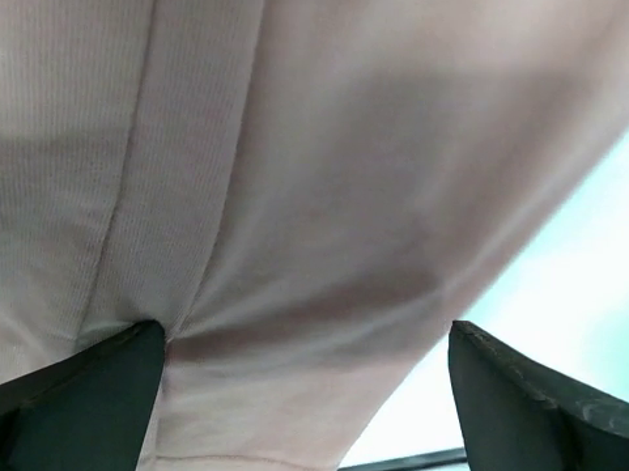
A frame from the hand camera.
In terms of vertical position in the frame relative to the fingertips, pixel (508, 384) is further down.
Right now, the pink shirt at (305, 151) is 0.060 metres from the gripper tips.
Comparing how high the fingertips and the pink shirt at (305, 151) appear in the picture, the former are lower.
